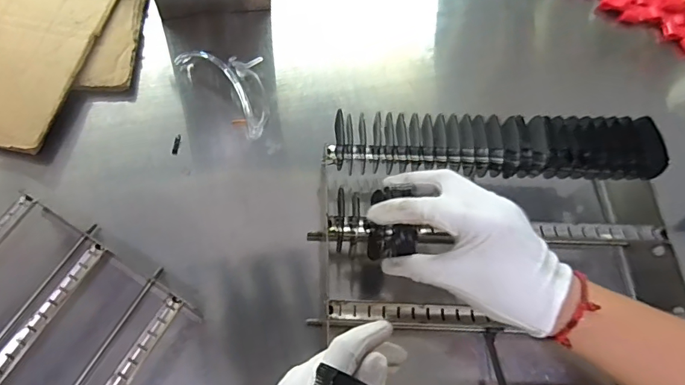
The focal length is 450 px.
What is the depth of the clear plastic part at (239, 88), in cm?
53.5
